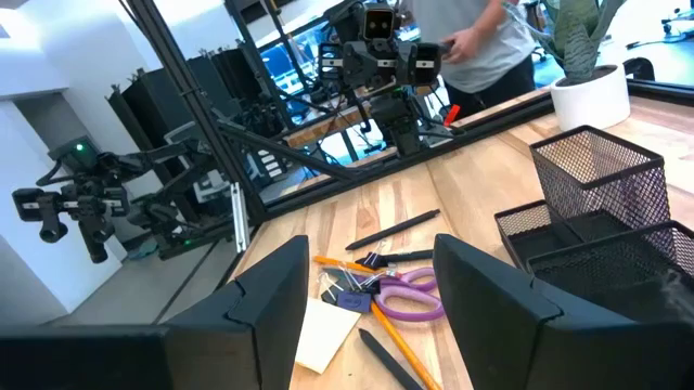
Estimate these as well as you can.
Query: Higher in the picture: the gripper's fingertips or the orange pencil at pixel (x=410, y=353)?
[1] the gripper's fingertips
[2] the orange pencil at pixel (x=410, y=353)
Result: 1
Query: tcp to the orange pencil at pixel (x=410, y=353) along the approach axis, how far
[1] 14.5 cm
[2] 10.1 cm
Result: 1
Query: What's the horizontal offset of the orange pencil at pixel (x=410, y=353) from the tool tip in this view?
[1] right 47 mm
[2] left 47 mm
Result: 1
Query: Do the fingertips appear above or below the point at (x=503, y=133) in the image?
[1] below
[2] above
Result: 1
